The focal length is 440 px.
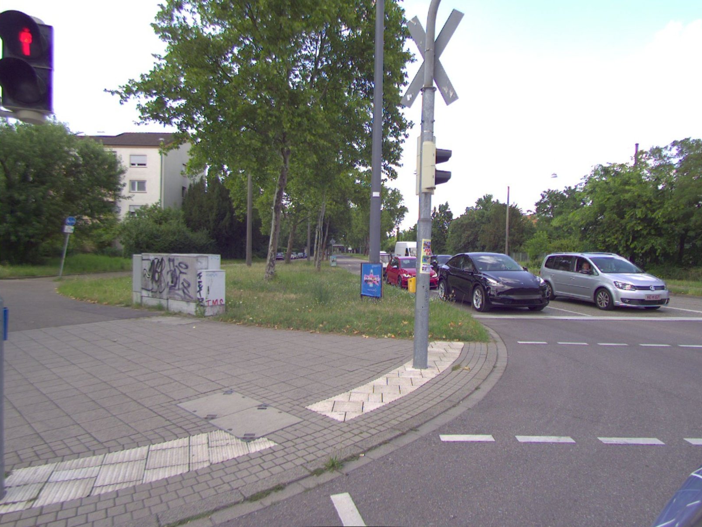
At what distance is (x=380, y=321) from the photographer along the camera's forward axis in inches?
351

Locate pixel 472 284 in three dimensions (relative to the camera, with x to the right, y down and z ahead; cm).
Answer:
(352, 58, 1259)

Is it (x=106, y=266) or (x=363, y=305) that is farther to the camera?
(x=106, y=266)

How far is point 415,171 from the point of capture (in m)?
35.2

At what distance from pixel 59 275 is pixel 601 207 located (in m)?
34.3

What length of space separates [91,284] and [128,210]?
36901 millimetres

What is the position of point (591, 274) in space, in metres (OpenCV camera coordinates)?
(7.26, 0.33, 13.07)

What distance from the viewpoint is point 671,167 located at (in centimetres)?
3194

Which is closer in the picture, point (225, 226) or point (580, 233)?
point (580, 233)

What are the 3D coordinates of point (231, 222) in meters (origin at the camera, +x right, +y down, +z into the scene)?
(-13.98, -4.56, 50.84)

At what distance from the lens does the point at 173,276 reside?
36.0ft

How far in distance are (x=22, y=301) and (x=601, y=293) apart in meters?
16.6

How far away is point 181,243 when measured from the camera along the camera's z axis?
4182cm

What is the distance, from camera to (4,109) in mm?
2726

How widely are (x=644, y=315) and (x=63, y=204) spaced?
2878cm

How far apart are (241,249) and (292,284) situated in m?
47.1

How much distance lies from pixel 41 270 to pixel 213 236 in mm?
27555

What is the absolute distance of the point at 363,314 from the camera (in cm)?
945

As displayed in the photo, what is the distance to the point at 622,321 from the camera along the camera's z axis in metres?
10.1

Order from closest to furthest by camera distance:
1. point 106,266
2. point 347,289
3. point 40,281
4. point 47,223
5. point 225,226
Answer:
point 347,289 < point 40,281 < point 47,223 < point 106,266 < point 225,226

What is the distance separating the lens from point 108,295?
1327cm

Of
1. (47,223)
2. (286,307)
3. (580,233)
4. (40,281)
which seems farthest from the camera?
(580,233)

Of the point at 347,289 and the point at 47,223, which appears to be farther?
the point at 47,223
